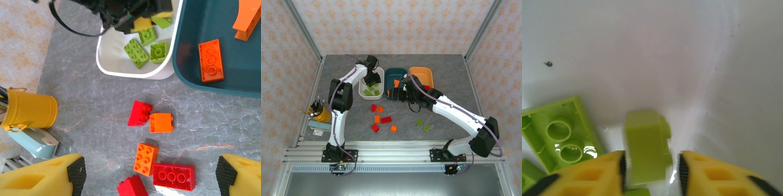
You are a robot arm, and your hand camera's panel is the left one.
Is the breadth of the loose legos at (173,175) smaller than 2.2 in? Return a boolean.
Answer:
True
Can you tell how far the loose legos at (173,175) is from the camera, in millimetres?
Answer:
280
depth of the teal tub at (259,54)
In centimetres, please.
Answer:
25.8
